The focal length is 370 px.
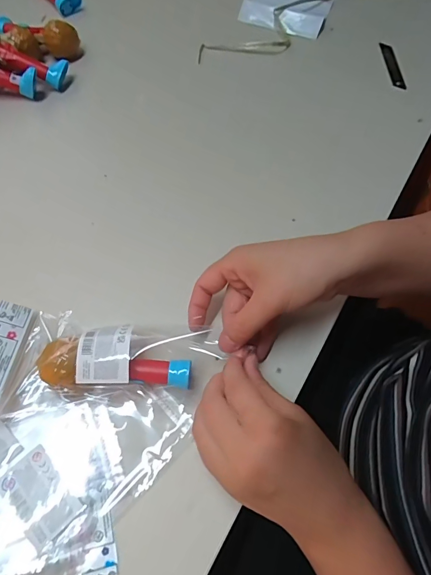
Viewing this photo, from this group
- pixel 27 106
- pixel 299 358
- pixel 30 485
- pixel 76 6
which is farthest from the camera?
pixel 76 6

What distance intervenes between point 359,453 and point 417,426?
0.203 feet

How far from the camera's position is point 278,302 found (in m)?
0.272

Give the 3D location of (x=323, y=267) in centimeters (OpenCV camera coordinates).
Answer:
(7.6, -1.4, 27.0)

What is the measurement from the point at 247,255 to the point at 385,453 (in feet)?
0.730

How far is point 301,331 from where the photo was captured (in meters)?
0.337

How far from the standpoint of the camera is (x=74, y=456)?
284mm

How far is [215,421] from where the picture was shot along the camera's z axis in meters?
0.253

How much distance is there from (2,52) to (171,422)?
487 millimetres

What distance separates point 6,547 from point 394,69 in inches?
27.30

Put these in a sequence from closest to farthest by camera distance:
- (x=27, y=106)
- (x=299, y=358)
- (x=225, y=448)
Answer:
(x=225, y=448) → (x=299, y=358) → (x=27, y=106)

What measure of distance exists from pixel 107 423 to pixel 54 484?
5.6 centimetres

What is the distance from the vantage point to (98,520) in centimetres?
26.8

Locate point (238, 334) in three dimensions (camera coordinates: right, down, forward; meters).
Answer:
(0.017, 0.036, 0.287)

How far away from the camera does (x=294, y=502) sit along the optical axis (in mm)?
229

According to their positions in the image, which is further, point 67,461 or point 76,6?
point 76,6

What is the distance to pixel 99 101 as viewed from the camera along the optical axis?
51.4 cm

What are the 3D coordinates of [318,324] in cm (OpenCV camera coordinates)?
(9.1, 3.4, 33.5)

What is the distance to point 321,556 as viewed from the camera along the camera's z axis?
0.778ft

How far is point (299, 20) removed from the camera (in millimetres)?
553

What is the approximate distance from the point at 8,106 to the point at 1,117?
0.018 metres

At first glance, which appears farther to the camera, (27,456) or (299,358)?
(299,358)

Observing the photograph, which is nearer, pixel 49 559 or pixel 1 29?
pixel 49 559
